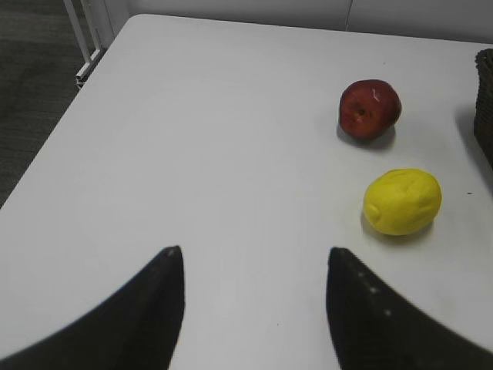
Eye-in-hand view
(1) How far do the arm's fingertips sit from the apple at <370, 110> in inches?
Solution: 13.3 in
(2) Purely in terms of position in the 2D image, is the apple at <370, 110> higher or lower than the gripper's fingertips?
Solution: higher
